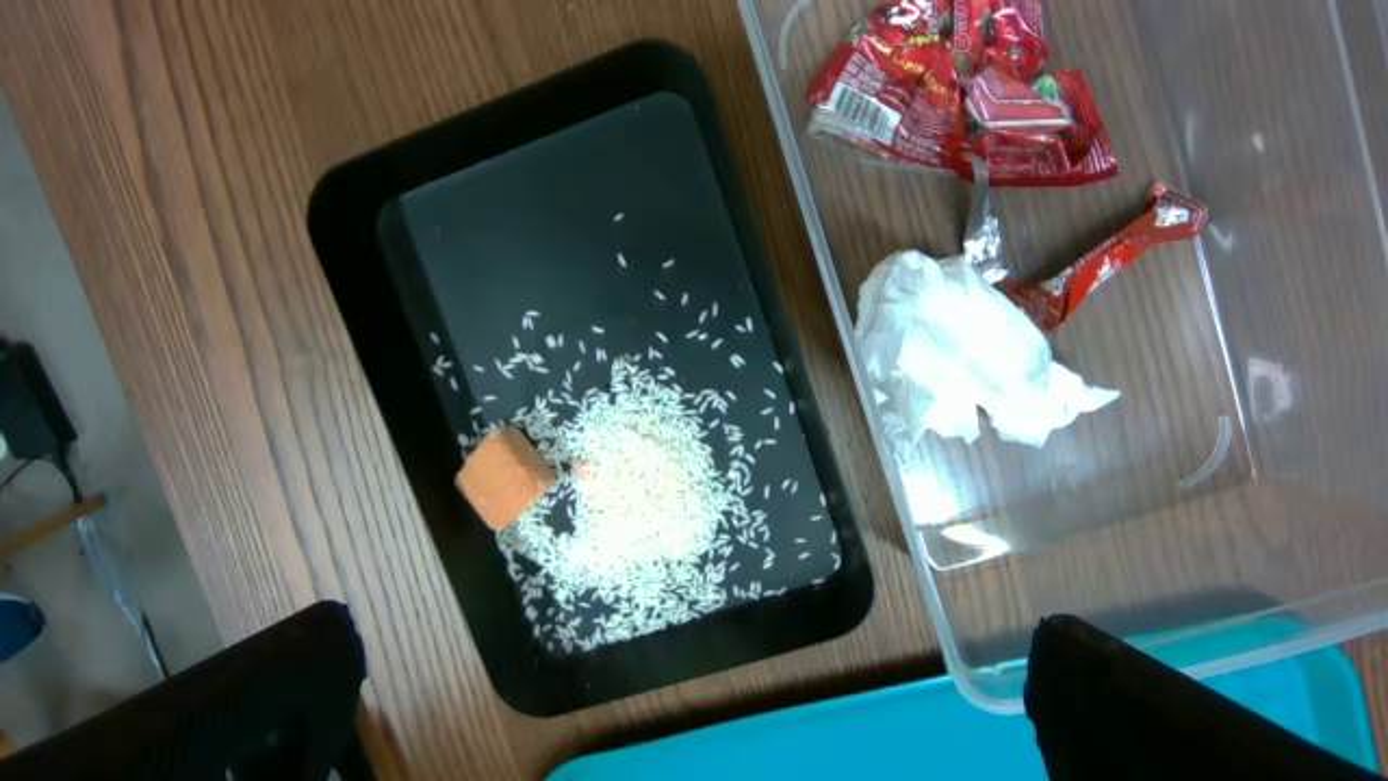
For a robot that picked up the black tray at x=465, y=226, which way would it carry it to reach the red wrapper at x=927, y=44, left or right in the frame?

Right

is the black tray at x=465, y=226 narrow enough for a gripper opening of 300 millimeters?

Yes

